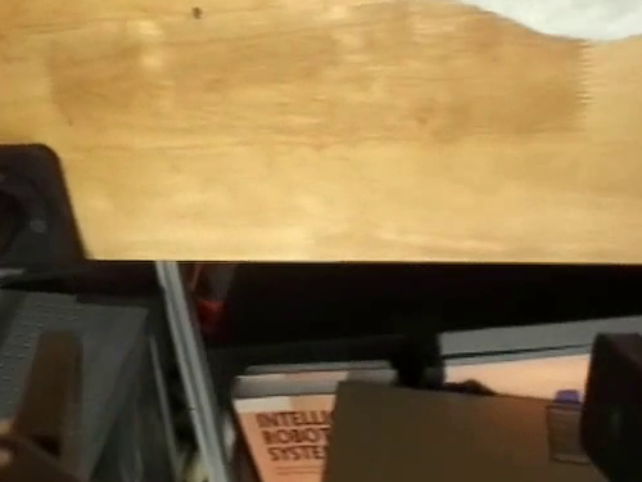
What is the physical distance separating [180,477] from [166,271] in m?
0.503

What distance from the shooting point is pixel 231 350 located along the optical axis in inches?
42.49

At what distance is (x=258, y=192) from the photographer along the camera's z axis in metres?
0.519

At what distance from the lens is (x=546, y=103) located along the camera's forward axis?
0.467 m

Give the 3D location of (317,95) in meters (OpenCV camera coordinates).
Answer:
(-0.003, -0.073, 0.482)

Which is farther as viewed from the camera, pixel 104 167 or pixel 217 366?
pixel 217 366

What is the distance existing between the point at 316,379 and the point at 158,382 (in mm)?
650

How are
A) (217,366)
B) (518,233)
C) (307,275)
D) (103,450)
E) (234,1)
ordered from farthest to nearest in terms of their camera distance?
1. (103,450)
2. (307,275)
3. (217,366)
4. (518,233)
5. (234,1)

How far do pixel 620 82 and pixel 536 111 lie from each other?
38mm

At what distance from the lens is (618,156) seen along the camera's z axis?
0.478 metres

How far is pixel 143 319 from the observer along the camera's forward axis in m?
1.524

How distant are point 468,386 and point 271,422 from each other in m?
0.223

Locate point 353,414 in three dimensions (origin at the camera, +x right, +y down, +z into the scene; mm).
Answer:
(31, 181, 1006)

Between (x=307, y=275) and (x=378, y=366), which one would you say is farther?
(x=307, y=275)

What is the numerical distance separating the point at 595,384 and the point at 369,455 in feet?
2.640

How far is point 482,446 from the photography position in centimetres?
95.6

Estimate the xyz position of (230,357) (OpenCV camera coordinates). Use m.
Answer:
(-0.106, 0.135, 1.084)

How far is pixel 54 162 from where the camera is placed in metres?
0.523

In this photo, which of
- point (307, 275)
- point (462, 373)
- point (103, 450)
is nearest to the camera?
point (462, 373)

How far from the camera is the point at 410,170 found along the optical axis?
49.9 centimetres

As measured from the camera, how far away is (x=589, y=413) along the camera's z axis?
0.169 meters

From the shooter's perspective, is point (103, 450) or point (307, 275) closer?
point (307, 275)

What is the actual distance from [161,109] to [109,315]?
1075 mm
